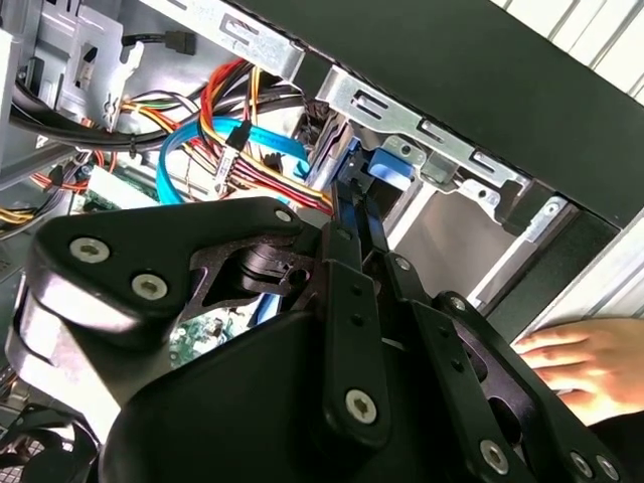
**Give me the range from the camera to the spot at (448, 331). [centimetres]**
Approximately 9.6 centimeters.

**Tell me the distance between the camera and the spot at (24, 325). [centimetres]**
Approximately 7.4 centimeters.

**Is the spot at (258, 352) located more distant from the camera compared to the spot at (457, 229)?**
No.

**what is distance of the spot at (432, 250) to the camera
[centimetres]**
Approximately 26.9 centimeters.

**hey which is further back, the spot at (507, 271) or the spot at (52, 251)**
The spot at (507, 271).

